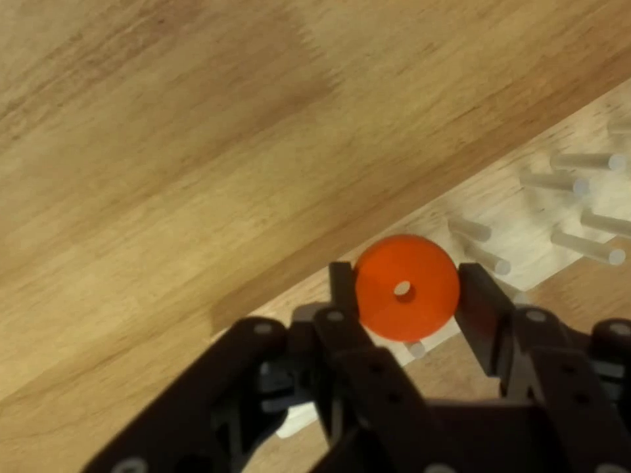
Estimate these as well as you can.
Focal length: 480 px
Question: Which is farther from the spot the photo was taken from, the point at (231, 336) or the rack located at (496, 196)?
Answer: The rack located at (496, 196)

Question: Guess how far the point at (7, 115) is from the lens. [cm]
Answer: Approximately 18.3 cm

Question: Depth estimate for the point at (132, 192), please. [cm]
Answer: Approximately 19.1 cm

